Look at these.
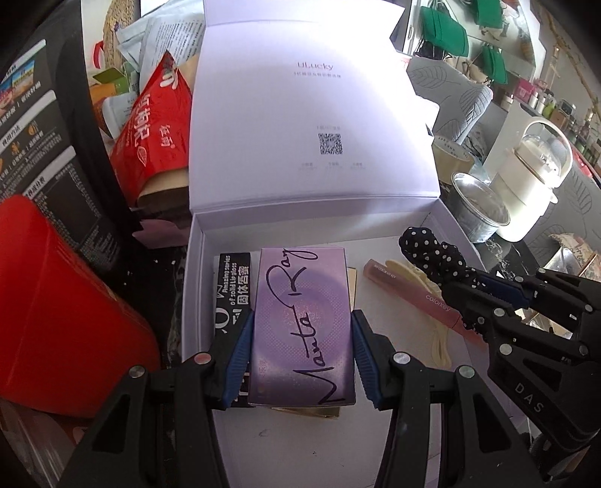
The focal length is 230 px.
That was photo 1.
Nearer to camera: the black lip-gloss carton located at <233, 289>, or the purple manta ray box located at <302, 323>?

the purple manta ray box

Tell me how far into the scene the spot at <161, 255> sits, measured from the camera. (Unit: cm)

about 20.4 cm

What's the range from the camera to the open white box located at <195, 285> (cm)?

about 13.7 cm

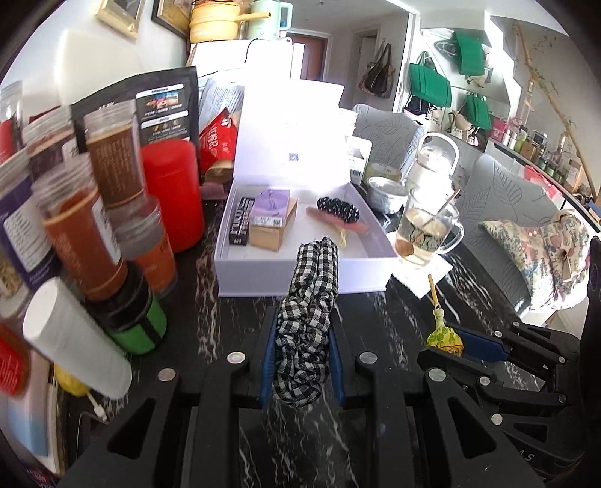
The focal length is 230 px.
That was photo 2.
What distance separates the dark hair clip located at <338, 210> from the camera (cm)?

about 35.7 cm

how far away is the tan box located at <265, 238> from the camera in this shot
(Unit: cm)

about 32.5 cm

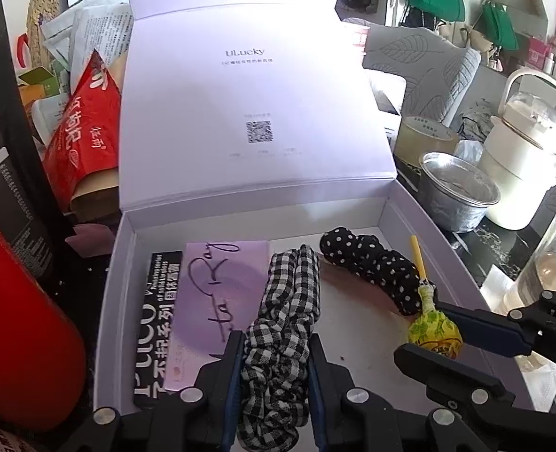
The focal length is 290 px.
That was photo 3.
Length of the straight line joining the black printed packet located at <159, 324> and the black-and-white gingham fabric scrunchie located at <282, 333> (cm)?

about 10.2 cm

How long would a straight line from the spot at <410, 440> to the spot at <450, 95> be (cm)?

about 56.4 cm

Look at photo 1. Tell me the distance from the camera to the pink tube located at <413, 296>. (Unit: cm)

about 16.6 cm

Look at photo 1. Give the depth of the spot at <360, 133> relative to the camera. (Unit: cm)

about 17.4 cm

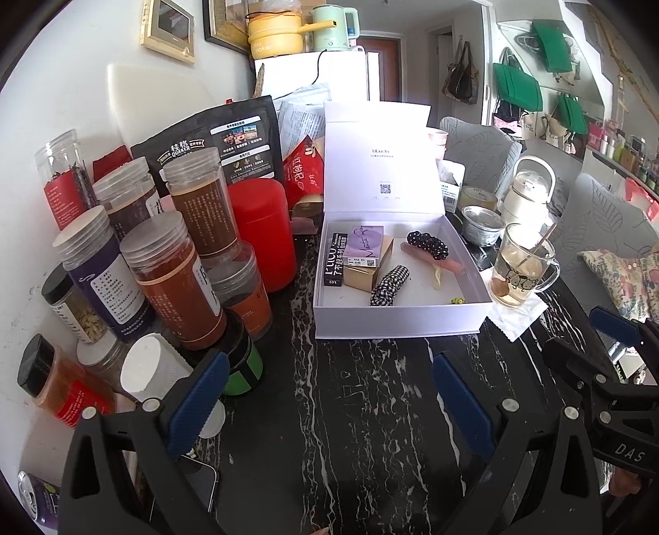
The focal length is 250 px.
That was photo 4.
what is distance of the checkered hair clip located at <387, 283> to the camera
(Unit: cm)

about 33.3 cm

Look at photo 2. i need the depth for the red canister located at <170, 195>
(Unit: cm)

about 25.5 cm

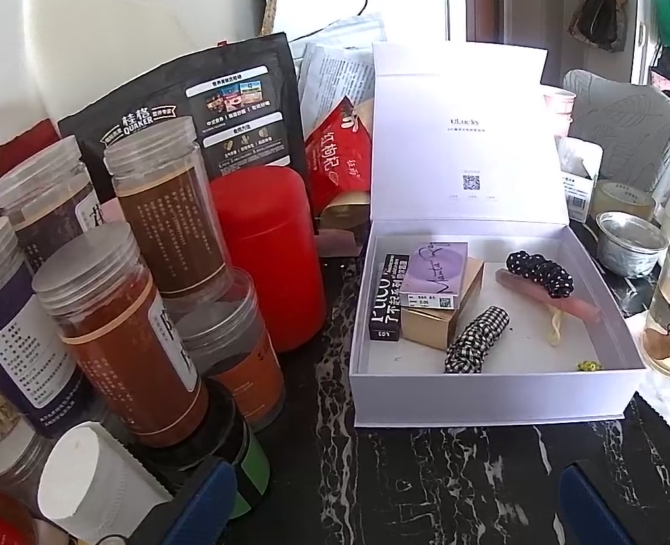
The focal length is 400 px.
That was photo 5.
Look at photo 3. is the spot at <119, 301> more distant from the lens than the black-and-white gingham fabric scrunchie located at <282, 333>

yes

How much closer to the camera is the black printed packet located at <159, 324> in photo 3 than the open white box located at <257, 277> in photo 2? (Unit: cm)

9.4 cm

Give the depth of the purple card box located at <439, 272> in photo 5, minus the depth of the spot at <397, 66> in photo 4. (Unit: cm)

-232.7 cm

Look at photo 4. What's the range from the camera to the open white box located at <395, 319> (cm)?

about 28.4 cm

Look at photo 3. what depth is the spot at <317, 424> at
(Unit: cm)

about 7.0 cm

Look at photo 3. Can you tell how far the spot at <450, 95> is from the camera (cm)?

about 43.2 cm

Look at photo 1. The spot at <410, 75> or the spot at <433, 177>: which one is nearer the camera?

the spot at <433, 177>

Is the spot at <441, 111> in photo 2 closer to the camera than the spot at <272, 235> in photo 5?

no

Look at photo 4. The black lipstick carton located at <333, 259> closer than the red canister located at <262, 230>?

no

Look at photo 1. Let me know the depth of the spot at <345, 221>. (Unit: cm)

about 19.6 cm

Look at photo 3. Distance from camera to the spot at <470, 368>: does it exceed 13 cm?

no

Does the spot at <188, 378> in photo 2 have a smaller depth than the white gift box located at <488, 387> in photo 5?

yes

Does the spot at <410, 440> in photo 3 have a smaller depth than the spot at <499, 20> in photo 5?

yes

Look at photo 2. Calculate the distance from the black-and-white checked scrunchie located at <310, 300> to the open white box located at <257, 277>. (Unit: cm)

about 15.8 cm

